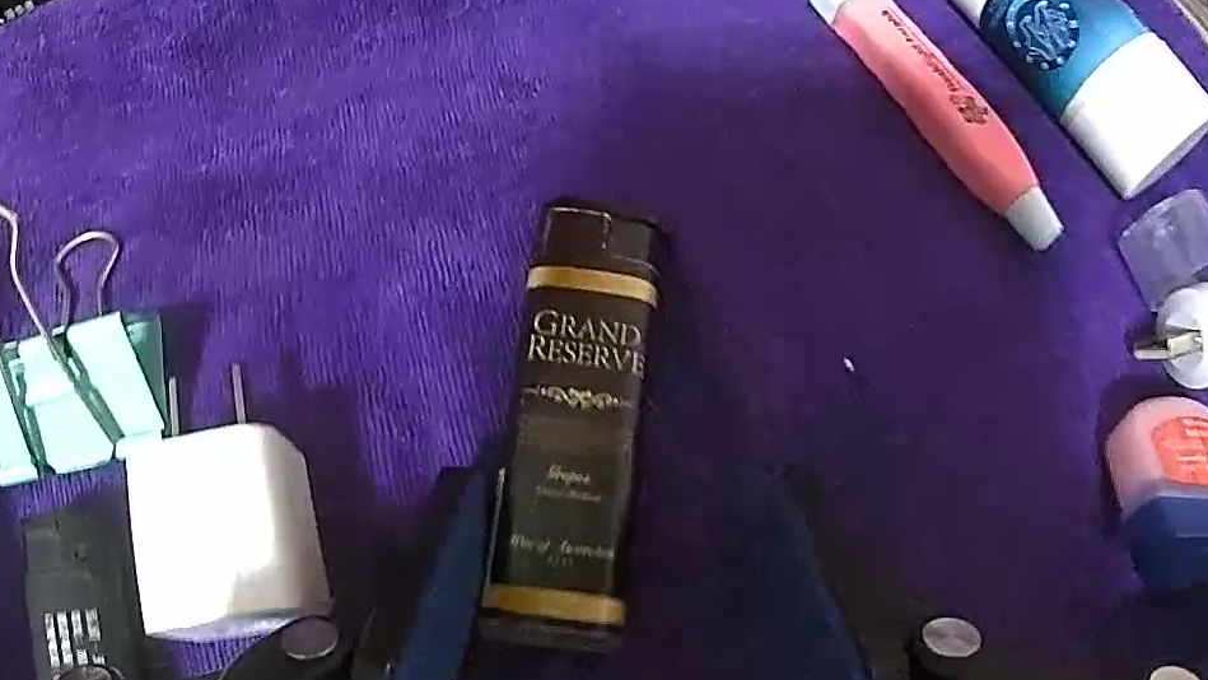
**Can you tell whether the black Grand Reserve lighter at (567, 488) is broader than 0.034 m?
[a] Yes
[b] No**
[b] No

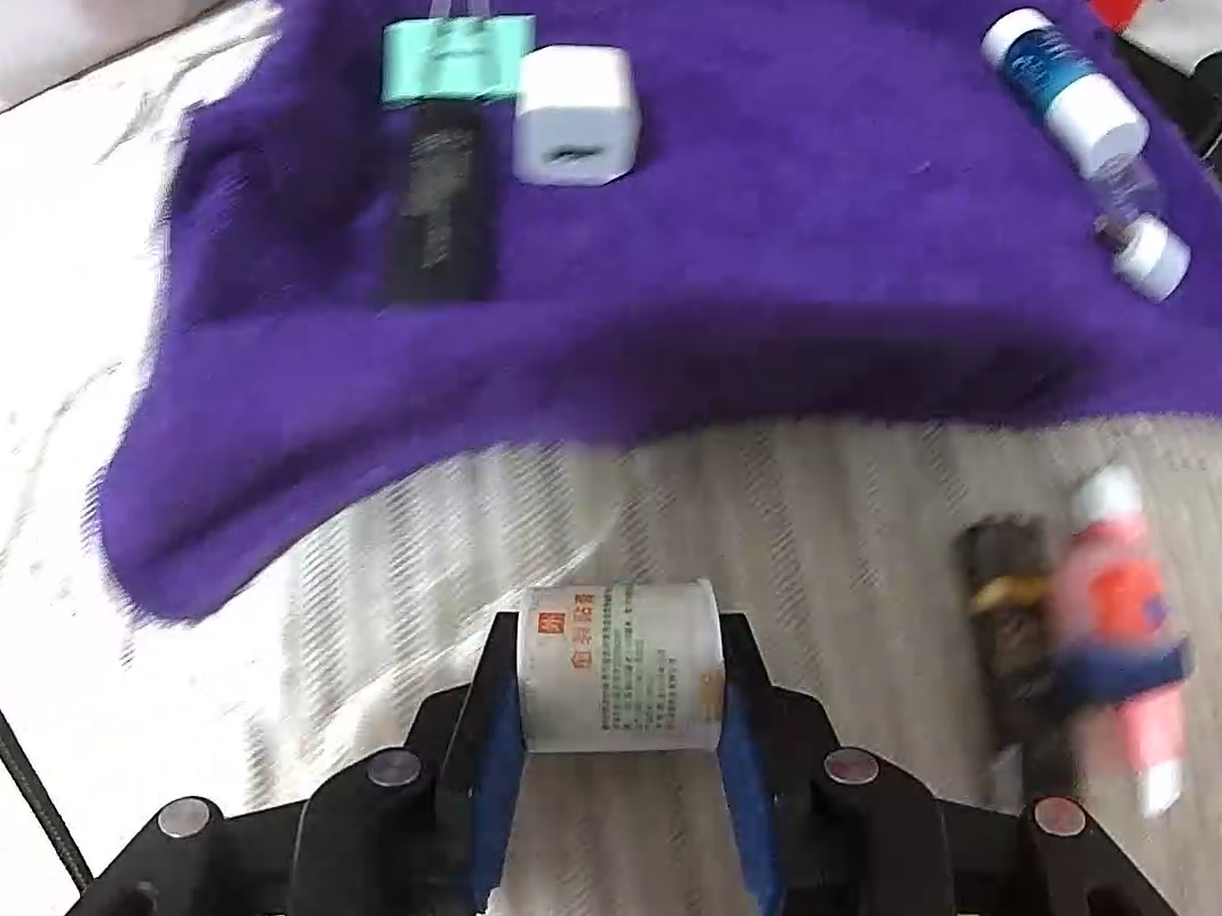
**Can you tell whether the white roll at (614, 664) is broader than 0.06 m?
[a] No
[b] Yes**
[a] No

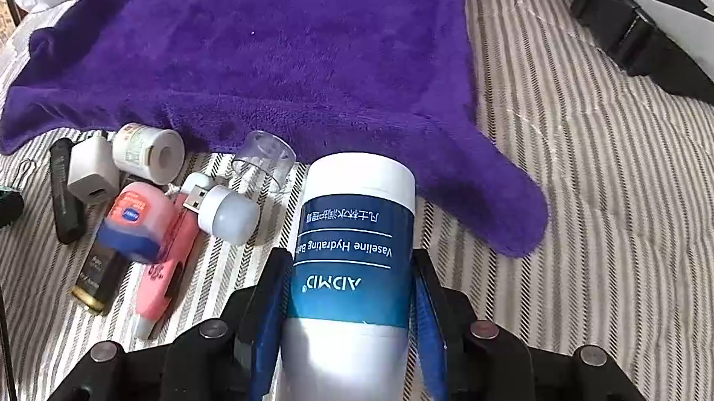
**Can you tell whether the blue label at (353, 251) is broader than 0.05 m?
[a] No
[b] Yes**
[a] No

